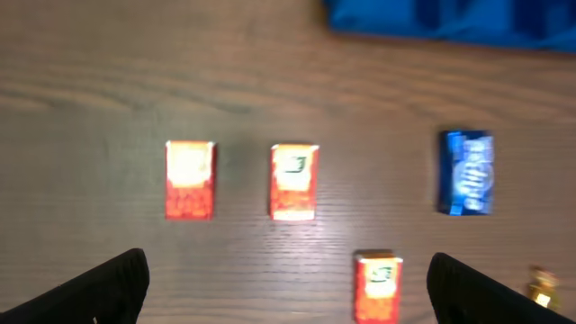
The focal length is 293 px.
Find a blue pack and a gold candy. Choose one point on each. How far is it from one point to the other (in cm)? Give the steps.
Blue pack: pixel (464, 172), depth ≈ 25.7 cm
Gold candy: pixel (540, 283), depth ≈ 29.6 cm
Gap in the image plane ≈ 15.4 cm
Depth gap = 29.6 - 25.7 = 3.9 cm
Straight-line distance = √(gap in the image plane² + depth gap²) = √(15.4² + 3.9²) = 15.9 cm
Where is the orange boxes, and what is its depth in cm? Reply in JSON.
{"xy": [189, 180], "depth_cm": 23.0}
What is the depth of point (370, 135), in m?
0.269
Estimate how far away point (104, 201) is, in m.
0.236
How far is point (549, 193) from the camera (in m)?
0.297
